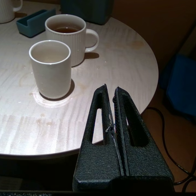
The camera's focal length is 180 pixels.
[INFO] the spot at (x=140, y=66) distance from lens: 47.9 centimeters
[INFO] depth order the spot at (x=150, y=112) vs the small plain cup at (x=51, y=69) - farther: The spot at (x=150, y=112)
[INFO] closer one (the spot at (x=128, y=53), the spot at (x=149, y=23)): The spot at (x=128, y=53)
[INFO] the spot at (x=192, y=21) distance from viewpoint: 68.0 centimeters
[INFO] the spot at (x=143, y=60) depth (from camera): 49.8 centimeters
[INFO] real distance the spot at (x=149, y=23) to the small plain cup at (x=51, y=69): 55.8 centimeters
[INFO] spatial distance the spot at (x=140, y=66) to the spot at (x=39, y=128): 30.8 centimeters
